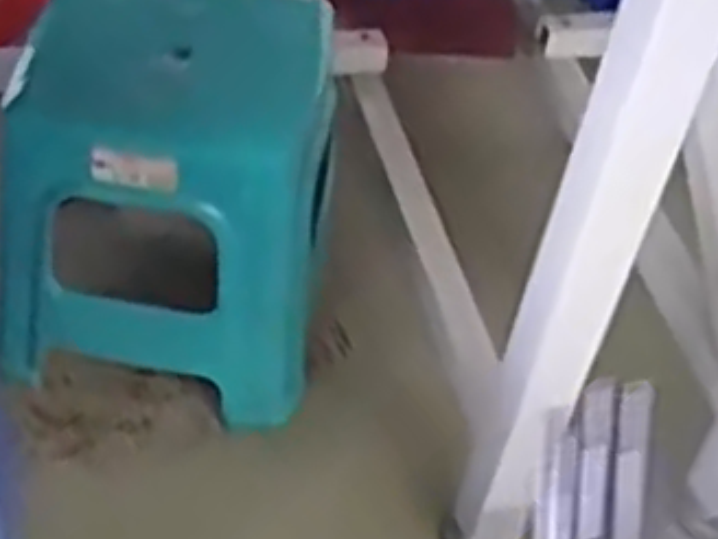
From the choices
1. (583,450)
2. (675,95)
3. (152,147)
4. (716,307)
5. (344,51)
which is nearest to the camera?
(583,450)

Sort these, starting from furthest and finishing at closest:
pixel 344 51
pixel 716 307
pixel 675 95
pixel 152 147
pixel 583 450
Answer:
pixel 344 51 → pixel 716 307 → pixel 152 147 → pixel 675 95 → pixel 583 450

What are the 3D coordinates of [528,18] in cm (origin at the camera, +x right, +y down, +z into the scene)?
(17.4, -26.3, 140.2)

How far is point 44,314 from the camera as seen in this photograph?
1.04 meters

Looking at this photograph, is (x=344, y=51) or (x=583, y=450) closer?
(x=583, y=450)

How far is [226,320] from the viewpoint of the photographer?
40.17 inches

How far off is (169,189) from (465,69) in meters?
0.50

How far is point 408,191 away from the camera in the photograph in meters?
1.20

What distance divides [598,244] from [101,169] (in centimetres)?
37.5

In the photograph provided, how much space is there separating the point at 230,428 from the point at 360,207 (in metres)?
0.29

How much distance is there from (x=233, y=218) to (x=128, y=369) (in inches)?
8.41

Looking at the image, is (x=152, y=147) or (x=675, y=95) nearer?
(x=675, y=95)

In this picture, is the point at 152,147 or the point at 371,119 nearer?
the point at 152,147

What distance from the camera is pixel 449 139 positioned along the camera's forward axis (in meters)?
1.38

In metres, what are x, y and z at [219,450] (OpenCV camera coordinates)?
(-0.121, 0.158, 1.103)

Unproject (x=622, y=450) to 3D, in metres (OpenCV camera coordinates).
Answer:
(0.066, 0.046, 0.338)

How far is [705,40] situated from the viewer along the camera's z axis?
684 mm

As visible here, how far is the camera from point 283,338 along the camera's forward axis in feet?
3.41

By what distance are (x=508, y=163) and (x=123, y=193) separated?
0.52 metres

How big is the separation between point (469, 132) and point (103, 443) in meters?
0.54

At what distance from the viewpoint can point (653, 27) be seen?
26.91 inches

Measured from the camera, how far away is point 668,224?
1044mm

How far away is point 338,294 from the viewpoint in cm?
121.7
